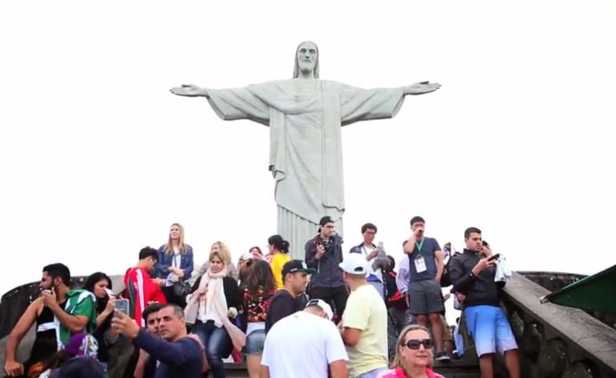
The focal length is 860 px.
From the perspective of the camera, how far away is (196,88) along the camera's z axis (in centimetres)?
1470

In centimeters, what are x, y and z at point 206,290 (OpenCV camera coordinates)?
(-98, 99, 828)

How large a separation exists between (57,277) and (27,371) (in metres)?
0.85

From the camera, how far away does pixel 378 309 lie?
6410mm

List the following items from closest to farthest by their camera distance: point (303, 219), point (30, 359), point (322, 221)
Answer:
1. point (30, 359)
2. point (322, 221)
3. point (303, 219)

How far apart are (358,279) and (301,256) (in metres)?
7.41

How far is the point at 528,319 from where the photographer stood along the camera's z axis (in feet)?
26.9

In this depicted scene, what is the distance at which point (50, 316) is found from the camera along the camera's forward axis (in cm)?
759

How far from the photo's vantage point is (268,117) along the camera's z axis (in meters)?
14.9

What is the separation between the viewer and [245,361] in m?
8.85

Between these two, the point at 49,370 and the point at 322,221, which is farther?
the point at 322,221

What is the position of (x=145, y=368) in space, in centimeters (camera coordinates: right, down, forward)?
(-117, 130, 619)

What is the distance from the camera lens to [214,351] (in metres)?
7.86

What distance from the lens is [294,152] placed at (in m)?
14.5

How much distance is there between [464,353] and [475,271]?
1624mm

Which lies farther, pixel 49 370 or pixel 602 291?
pixel 49 370

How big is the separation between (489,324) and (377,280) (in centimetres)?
201

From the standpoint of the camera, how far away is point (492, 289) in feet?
27.7

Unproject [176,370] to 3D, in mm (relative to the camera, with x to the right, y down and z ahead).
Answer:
(-819, 1125, 5309)

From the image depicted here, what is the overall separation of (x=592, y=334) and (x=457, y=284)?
180 centimetres

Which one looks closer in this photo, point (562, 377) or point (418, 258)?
point (562, 377)

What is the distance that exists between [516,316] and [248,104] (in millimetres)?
7486

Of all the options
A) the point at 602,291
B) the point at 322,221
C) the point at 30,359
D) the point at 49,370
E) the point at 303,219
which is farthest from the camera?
the point at 303,219
